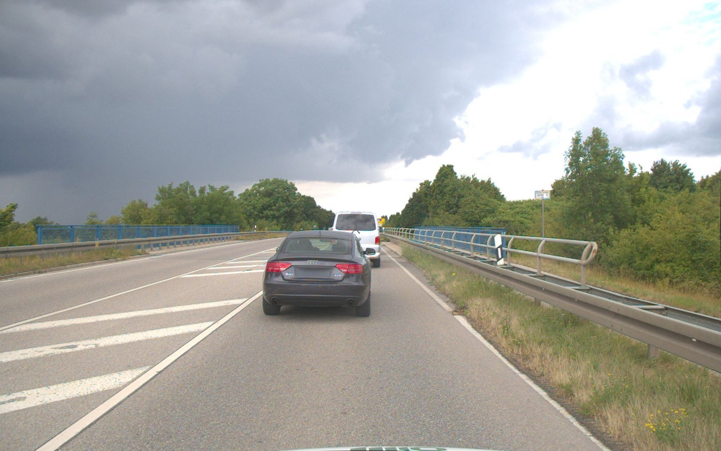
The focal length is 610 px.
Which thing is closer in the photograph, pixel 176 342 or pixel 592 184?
pixel 176 342

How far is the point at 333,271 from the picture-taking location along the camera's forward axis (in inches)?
371

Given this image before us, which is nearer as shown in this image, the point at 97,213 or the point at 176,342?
the point at 176,342

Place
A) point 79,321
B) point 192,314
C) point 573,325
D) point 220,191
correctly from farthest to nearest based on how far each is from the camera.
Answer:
point 220,191, point 192,314, point 79,321, point 573,325

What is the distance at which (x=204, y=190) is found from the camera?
2179 inches

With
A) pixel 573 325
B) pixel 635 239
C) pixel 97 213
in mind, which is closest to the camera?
pixel 573 325

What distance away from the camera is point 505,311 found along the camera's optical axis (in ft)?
31.2

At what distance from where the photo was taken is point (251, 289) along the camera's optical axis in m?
14.4

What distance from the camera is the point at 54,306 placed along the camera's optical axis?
36.3 ft

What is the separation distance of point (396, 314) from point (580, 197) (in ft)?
43.2

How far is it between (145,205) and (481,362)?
51071mm

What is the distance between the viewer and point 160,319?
9.68 metres

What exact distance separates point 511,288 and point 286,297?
4099 mm

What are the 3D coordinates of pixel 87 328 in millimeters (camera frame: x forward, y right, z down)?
(8796, -4048, 1473)

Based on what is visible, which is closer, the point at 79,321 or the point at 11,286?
the point at 79,321

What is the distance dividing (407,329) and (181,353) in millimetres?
3495

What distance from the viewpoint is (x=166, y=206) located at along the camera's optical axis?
52.7 meters

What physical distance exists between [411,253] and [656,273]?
10.8 metres

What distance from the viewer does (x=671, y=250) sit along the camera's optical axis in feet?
51.9

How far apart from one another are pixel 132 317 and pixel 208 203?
45992 millimetres

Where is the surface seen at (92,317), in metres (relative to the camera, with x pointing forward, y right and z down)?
(9.70, -4.38, 1.45)

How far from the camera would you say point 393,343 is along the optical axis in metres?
7.96

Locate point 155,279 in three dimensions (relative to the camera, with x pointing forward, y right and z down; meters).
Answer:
(16.15, -5.61, 1.47)
